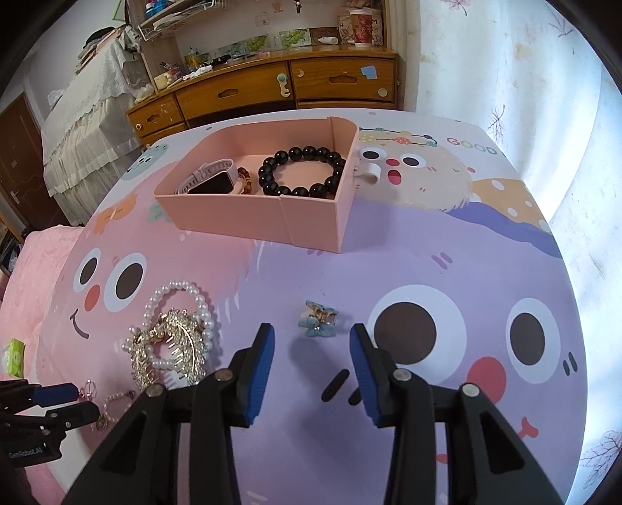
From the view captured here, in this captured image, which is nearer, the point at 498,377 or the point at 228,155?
the point at 498,377

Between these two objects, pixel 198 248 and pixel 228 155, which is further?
pixel 228 155

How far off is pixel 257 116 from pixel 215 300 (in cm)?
34.9

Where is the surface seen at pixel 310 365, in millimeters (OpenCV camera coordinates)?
(-1, 57, 131)

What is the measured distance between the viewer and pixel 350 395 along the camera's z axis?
0.390 ft

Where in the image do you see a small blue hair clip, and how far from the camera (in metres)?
(318, 318), 0.136 metres

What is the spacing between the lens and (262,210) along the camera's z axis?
155 millimetres

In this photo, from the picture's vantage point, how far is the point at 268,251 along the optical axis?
180 mm

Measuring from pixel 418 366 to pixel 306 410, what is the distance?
0.069 m

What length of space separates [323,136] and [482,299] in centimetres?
21.1

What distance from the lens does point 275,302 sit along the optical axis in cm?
15.6

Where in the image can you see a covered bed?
(89,116)

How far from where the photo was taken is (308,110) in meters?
0.336

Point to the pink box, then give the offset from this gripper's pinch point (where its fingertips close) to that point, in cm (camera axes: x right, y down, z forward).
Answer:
(311,221), offset (-0.2, -6.6, 2.1)

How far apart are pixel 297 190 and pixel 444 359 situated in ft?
0.552

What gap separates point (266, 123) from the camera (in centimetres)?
22.2

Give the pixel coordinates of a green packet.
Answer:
[13, 357]

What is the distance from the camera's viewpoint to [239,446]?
0.107 metres

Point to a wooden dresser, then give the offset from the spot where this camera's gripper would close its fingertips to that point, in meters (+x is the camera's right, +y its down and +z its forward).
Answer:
(272, 89), offset (-0.138, -0.651, 0.513)

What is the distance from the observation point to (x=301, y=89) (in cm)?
63.4

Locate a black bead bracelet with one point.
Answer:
(303, 170)

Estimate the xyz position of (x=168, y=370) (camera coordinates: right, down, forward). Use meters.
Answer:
(-0.100, 0.072, 0.132)

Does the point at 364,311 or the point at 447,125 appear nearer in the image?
the point at 364,311
